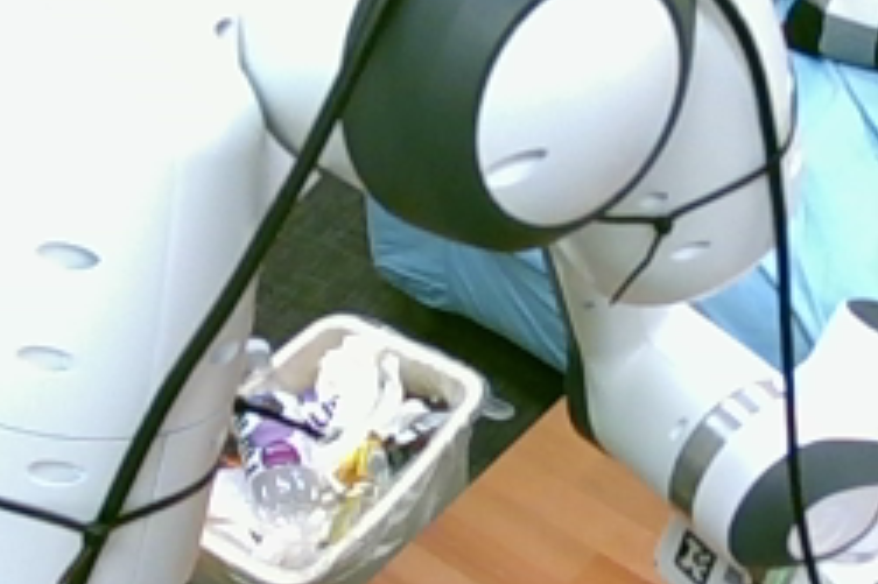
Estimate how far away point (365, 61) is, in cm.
36.8
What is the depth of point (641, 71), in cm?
37.5
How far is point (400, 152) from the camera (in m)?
0.372
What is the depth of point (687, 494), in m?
0.739
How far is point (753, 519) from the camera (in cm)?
71.0
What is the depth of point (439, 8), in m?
0.354
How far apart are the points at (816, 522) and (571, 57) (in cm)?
41.6
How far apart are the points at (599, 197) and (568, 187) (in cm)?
1.8
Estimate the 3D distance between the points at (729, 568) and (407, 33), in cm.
59.9
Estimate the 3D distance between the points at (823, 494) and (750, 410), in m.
0.057
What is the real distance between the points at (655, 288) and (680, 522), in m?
0.390
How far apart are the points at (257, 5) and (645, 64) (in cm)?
11.4
